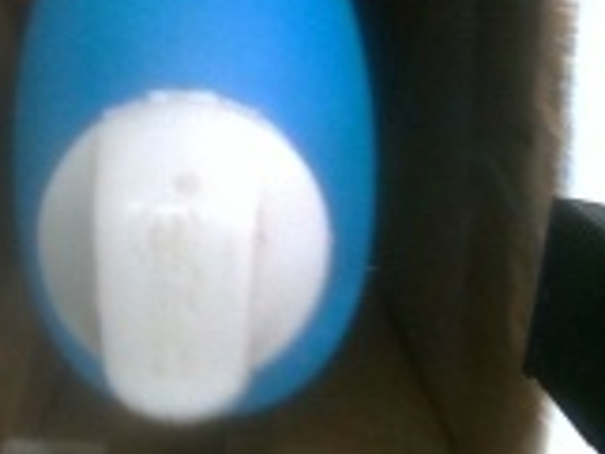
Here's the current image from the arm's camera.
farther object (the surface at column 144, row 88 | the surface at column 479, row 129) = surface at column 479, row 129
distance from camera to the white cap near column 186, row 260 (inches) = 3.8
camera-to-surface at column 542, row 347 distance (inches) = 4.1
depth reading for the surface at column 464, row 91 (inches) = 5.9
